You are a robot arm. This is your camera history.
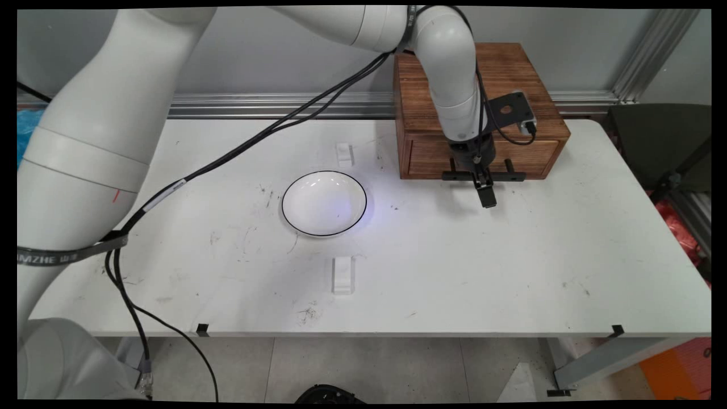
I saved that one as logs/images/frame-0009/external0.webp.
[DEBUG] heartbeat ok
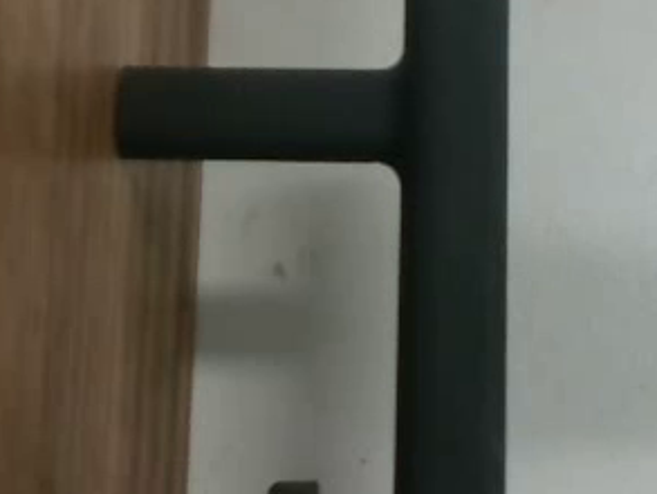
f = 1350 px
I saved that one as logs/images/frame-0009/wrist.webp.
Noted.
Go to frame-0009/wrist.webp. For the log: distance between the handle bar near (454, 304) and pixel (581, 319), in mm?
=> 83mm
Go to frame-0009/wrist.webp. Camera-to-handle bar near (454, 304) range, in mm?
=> 180mm
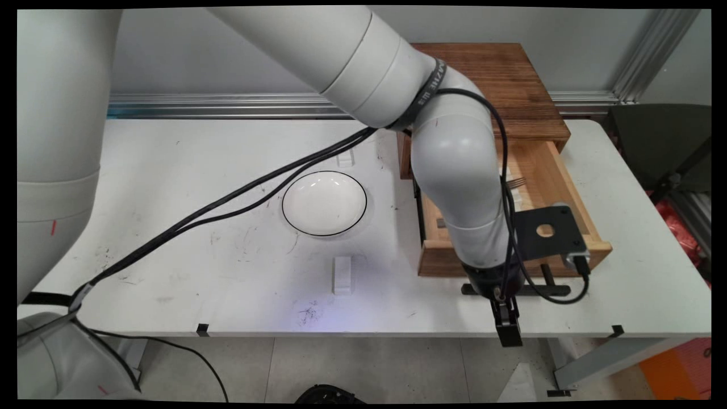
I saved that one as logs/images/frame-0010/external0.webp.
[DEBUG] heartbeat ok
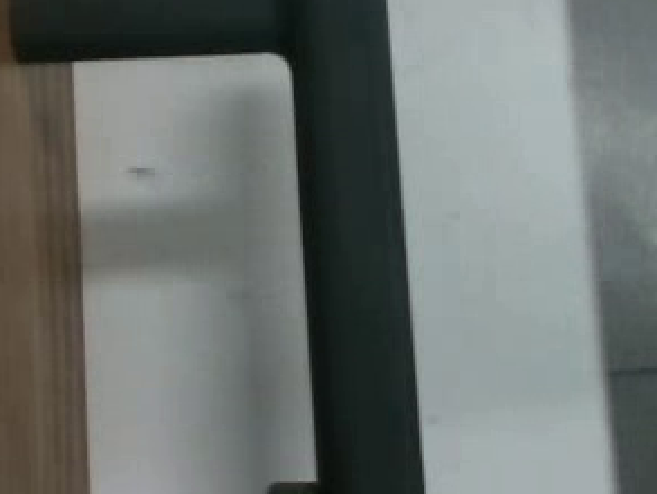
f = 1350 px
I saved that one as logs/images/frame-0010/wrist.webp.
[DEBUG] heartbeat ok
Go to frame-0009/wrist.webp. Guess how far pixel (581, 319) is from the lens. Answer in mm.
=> 256mm
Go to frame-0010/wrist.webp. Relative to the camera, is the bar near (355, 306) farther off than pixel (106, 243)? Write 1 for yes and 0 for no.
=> 0
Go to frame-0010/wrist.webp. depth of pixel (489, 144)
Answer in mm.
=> 293mm
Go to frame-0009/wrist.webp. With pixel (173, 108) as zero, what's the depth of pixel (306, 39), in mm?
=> 77mm
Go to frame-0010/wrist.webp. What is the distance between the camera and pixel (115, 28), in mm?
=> 186mm
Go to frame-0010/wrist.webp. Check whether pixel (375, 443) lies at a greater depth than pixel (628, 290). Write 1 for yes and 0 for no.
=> 0
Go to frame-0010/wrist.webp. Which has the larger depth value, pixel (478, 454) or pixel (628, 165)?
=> Pixel (628, 165)
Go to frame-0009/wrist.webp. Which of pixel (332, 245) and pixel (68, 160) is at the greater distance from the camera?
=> Pixel (332, 245)
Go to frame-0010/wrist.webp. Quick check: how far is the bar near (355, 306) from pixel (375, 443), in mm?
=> 18mm
